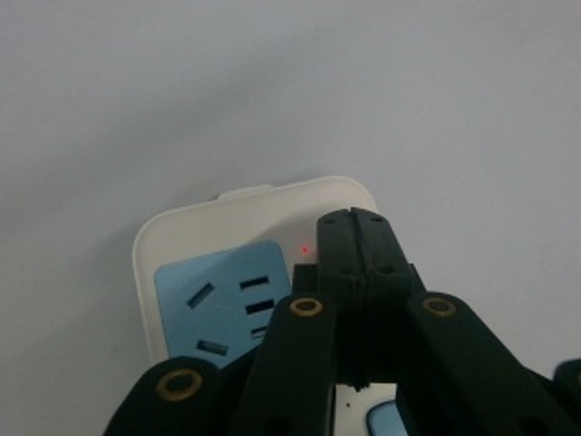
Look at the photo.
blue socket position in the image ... [222, 302]
